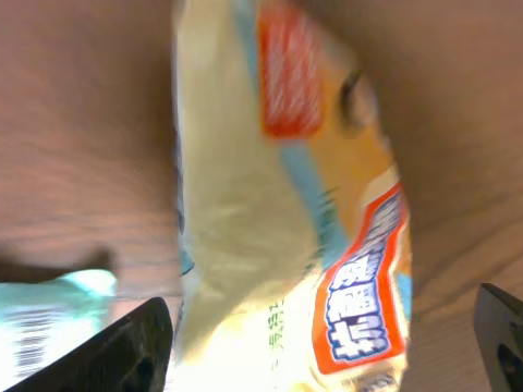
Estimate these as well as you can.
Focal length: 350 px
Query: lateral offset of the packet at [32, 320] from the gripper fingers in inches? Roughly is fine.
Result: Left by 5 in.
Query: gripper pushed 4 in where it points... still short of the packet at [32, 320]? Return a boolean.
Result: False
